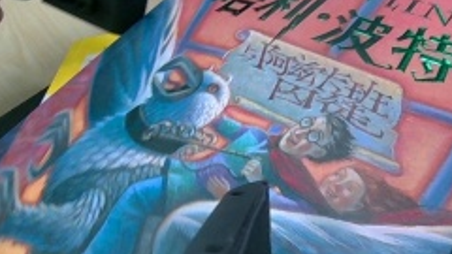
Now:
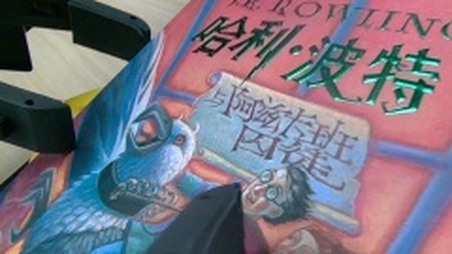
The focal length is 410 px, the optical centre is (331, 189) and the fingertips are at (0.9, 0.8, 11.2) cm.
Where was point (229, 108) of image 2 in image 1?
[261, 62]
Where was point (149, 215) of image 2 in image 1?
[188, 154]
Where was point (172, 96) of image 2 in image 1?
[199, 50]
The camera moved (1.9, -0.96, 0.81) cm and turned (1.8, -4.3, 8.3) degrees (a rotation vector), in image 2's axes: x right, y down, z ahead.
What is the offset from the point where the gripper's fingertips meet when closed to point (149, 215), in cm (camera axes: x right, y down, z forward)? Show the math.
In image 1: (188, 154)
Lens distortion: small
With the camera's turn undone = (188, 154) rotated by (-1.8, 4.3, -8.3) degrees = (219, 186)
Parallax in x = 219 - 149 = 70 px
Pixels from centre = 219 - 331 = -112 px
Depth = (focal length * move right - pixels from centre * move ahead) / parallax = (410 * 1.9 - (-112) * 0.81) / 70 = (779 - (-90.72)) / 70 = 869.72 / 70 = 12.4 cm
Right of the camera = (x - centre x) * depth / focal length = (149 - 331) * 12.4 / 410 = -5.5 cm
Down from the camera = (y - centre y) * depth / focal length = (215 - 189) * 12.4 / 410 = 0.8 cm
Offset = (right, down, depth) - fingertips = (-5.5, 0.8, 12.4) - (0.9, 0.8, 11.2) = (-6.4, 0.0, 1.2) cm
Between the fingers? no
